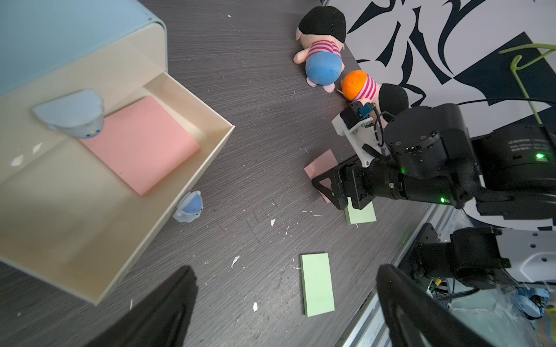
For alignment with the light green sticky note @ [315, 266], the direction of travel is right.
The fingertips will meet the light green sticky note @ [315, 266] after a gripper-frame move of 2.1 inches to the right, 7.4 inches down and 5.9 inches forward.
